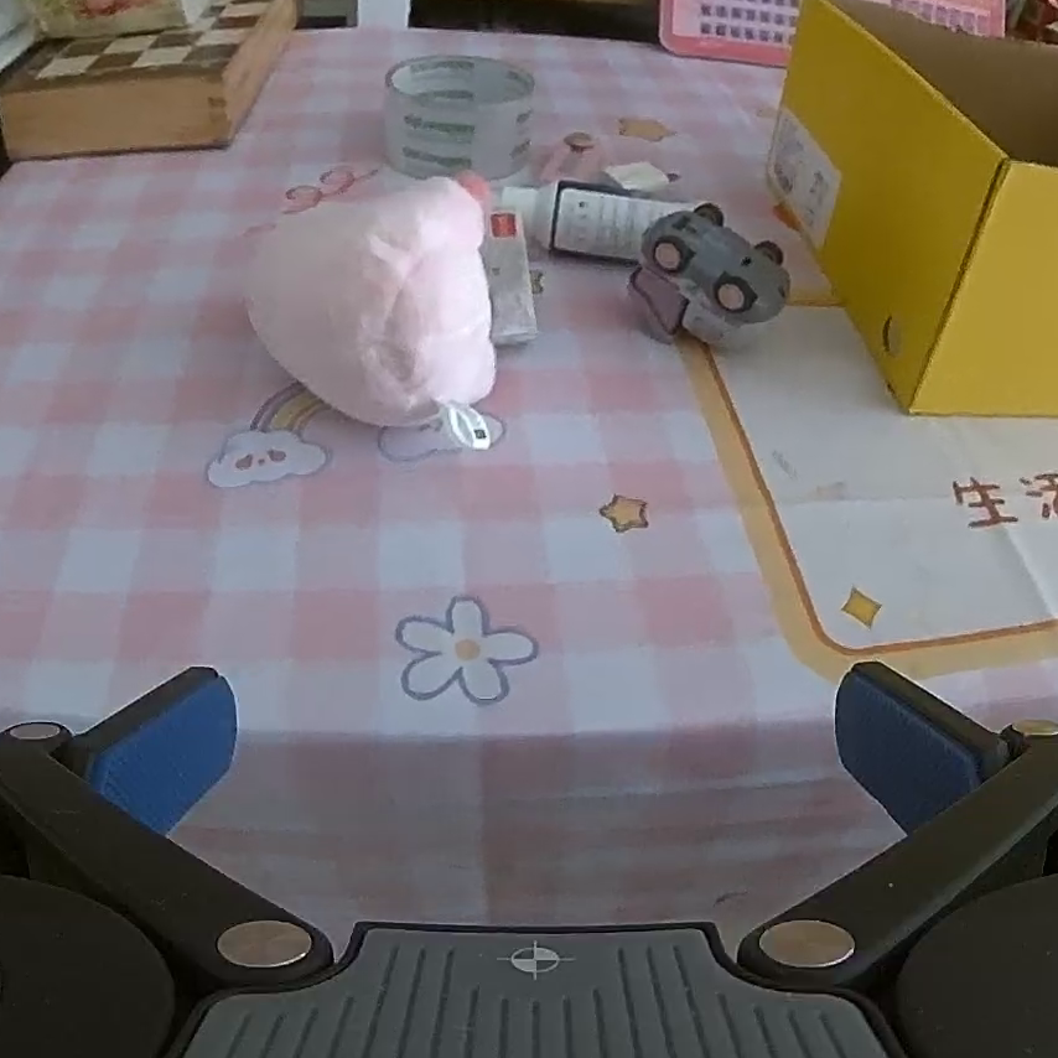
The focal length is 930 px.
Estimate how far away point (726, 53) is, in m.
0.666
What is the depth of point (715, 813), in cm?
26.1
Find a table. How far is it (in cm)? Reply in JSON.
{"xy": [103, 462], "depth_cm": 30.0}
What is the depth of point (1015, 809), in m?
0.074
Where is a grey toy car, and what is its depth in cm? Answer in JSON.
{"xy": [710, 274], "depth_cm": 35.0}
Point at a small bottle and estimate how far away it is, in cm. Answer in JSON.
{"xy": [580, 213], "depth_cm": 40.2}
